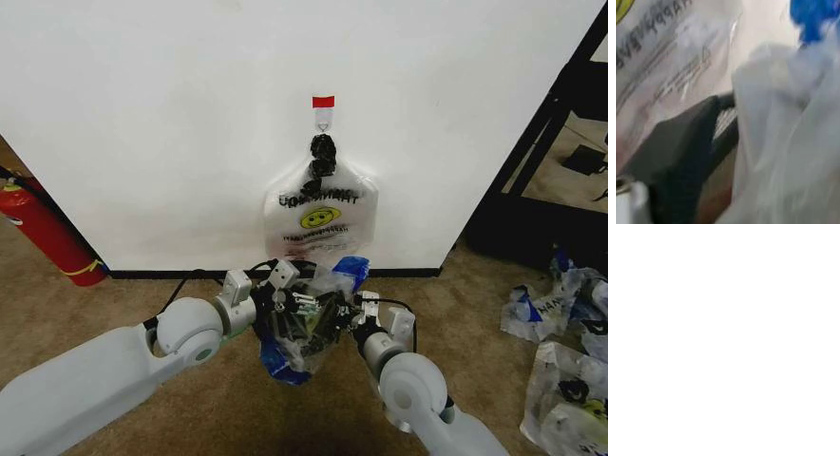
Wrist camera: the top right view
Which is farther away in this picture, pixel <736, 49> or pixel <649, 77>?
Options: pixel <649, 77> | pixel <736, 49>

pixel <736, 49>

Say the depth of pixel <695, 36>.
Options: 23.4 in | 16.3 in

16.3 in

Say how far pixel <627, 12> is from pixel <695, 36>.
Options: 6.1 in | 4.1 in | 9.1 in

4.1 in

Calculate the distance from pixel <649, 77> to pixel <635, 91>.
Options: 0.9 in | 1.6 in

0.9 in

